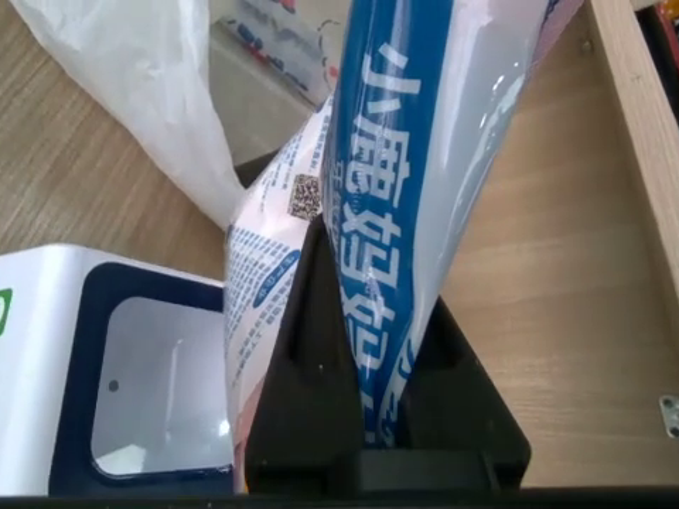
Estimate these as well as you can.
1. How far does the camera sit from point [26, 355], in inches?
5.6 inches
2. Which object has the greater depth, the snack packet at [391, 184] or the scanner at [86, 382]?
the scanner
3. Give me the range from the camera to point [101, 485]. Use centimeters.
15.0 centimeters
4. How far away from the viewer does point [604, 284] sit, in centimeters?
41.8 centimeters
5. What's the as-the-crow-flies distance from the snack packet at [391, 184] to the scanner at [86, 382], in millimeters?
139 millimeters
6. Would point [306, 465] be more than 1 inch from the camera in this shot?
yes
